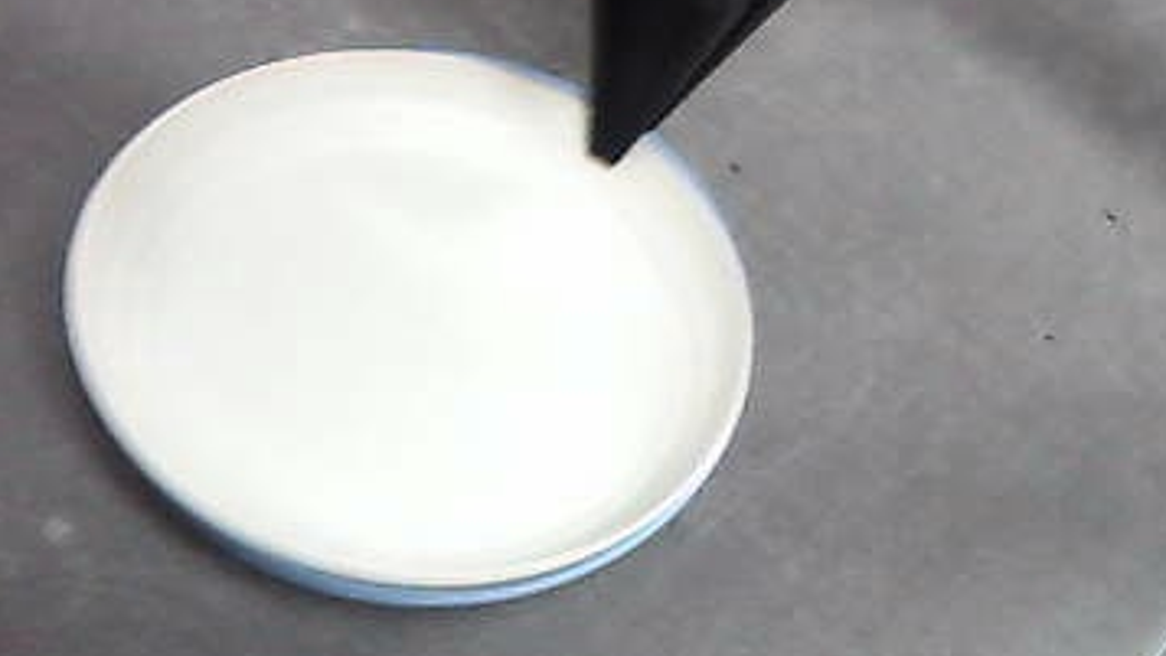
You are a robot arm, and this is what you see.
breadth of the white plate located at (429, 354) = 0.23 m
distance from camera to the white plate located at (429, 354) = 0.52 m
